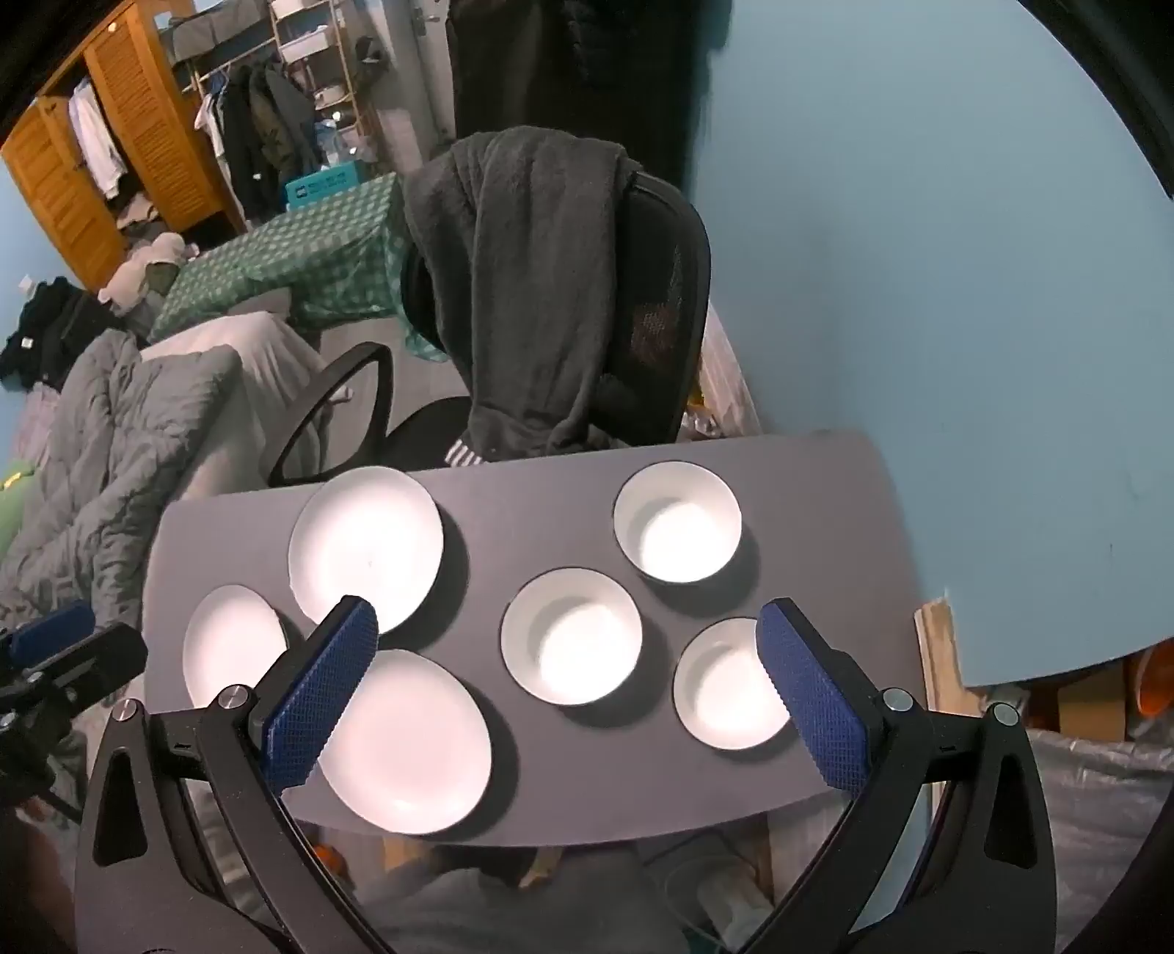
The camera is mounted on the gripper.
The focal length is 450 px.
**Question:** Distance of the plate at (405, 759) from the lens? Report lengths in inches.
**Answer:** Estimated at 12.4in.

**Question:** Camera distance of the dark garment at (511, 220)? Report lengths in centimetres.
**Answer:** The camera is 44.7cm from the dark garment at (511, 220).

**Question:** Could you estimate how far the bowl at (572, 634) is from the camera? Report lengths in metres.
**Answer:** That's 0.353m.

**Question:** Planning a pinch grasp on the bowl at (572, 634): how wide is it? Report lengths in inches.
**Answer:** I'd say 4.2in.

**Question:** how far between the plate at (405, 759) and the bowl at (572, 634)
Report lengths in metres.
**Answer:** Around 0.188m.

